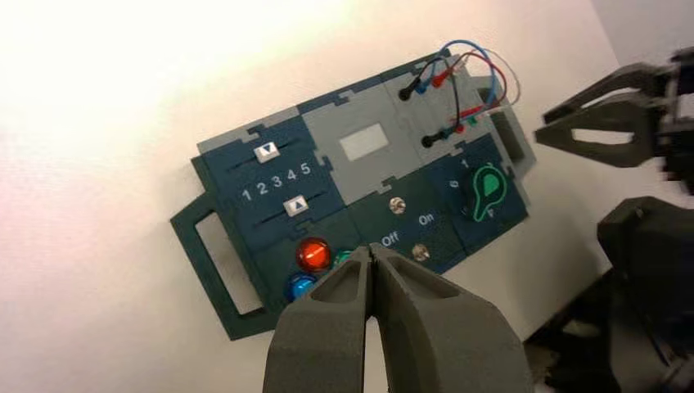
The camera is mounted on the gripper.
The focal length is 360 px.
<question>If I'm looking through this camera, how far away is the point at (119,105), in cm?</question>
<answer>The camera is 38.0 cm from the point at (119,105).</answer>
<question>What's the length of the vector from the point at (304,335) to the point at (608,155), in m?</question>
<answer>Looks like 0.300 m.</answer>
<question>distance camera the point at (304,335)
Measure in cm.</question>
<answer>About 7.3 cm from the camera.</answer>
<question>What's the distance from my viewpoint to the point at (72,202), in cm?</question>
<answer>Maybe 35.6 cm.</answer>
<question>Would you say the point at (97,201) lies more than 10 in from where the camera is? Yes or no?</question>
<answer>Yes.</answer>
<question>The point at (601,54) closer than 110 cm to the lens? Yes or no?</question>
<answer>Yes.</answer>
